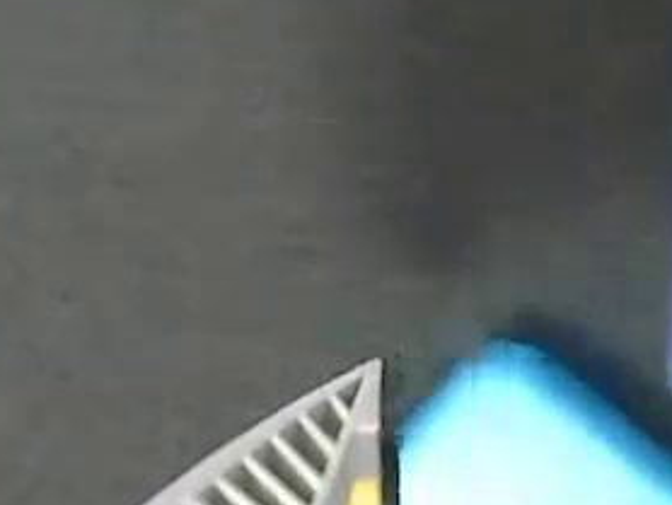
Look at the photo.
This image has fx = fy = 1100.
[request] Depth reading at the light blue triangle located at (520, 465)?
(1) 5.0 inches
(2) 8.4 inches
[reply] (1)
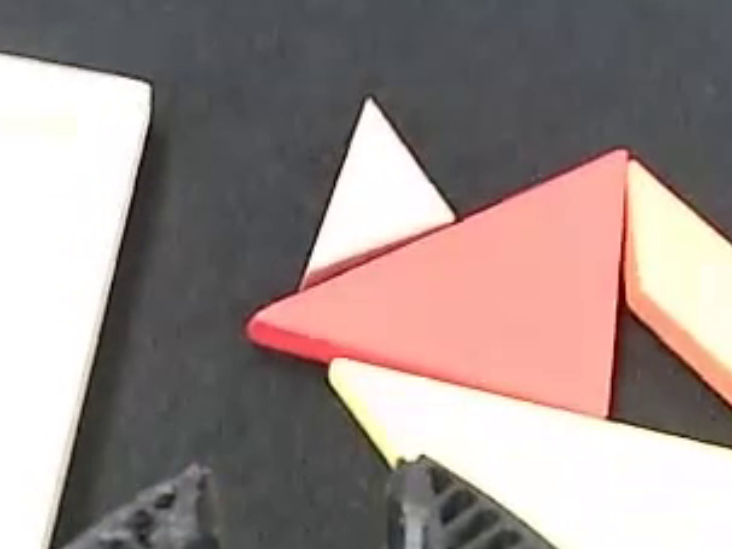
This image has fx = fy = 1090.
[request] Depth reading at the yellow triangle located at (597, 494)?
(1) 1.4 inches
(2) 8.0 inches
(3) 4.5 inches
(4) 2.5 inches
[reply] (2)
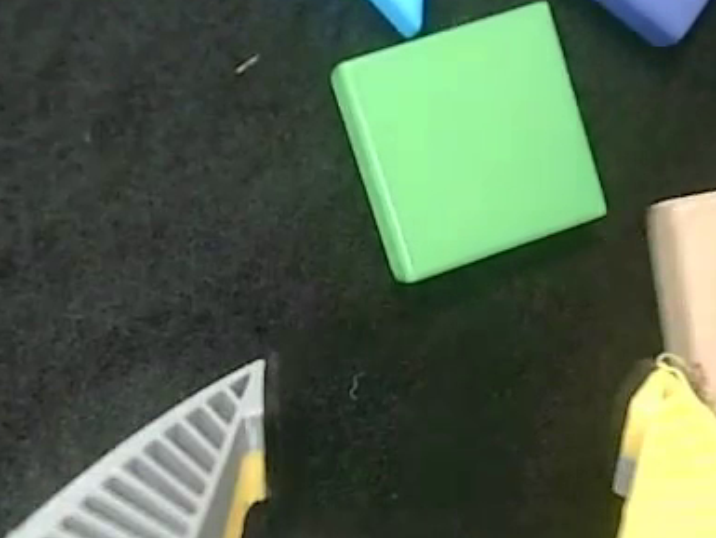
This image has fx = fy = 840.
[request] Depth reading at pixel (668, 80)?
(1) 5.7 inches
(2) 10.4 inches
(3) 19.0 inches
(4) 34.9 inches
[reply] (1)
